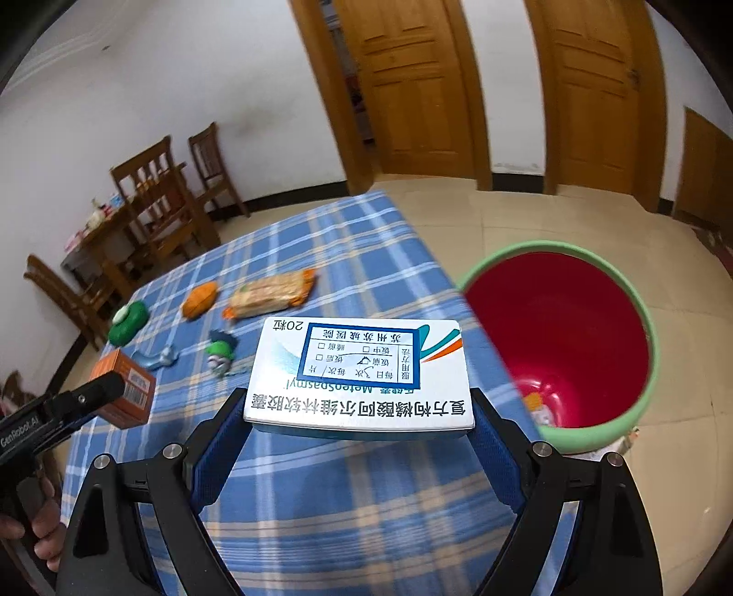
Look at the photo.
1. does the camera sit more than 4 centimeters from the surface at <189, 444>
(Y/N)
Y
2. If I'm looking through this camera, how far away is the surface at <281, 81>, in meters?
1.357 meters
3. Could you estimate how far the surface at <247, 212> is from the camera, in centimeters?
221.2 centimeters
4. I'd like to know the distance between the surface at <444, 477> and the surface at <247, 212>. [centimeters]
250.9 centimeters
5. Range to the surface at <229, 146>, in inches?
71.8 inches
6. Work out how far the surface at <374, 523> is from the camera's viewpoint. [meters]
0.129 meters
